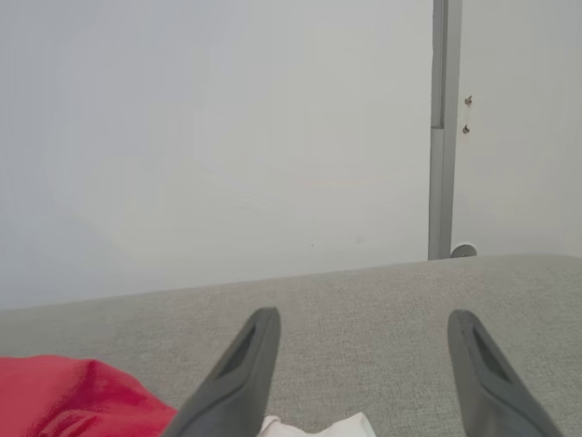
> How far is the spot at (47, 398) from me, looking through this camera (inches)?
7.8in
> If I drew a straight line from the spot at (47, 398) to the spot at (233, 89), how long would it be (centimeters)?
37.9cm
